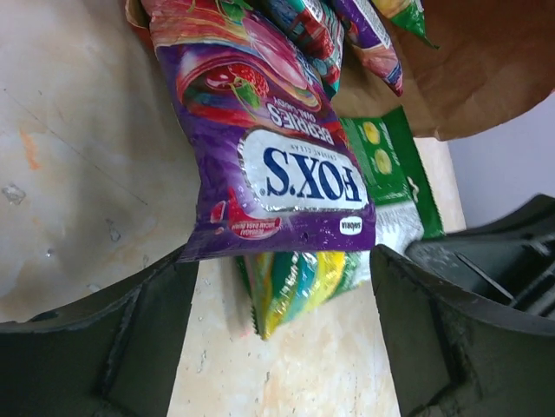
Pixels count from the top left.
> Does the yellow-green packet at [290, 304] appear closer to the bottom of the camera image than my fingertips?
Yes.
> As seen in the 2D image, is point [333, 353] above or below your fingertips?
Below.
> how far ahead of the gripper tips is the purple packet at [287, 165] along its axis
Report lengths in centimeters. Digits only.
2.0
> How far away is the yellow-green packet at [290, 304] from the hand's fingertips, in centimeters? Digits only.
5.2
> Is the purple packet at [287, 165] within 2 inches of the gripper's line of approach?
Yes.
